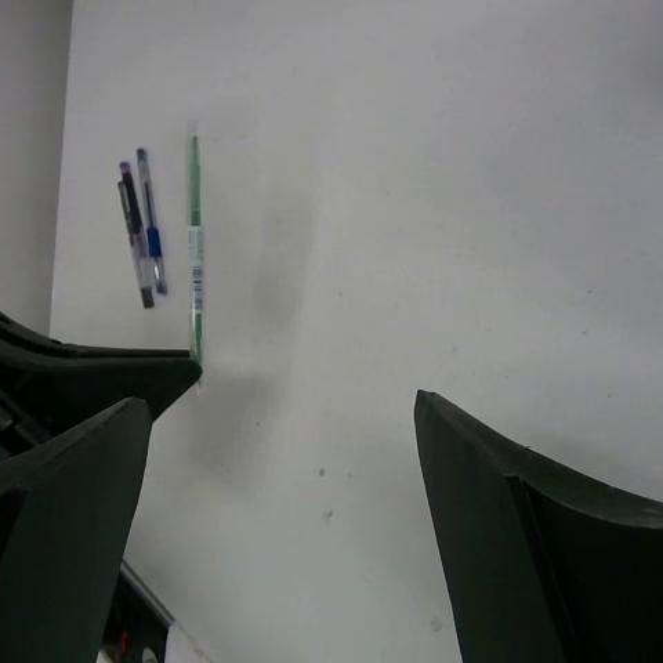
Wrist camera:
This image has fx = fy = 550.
Which way is the pen seen at 155,252 from the gripper, left or right? -> Left
